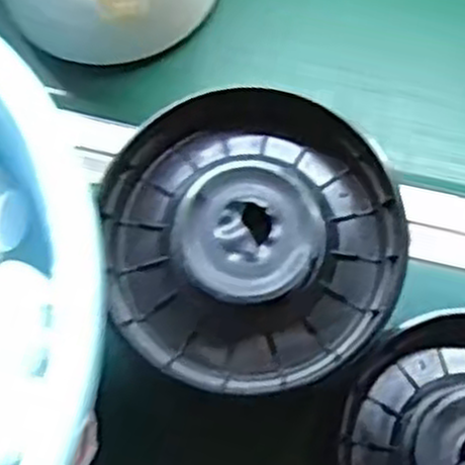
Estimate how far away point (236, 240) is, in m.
0.360
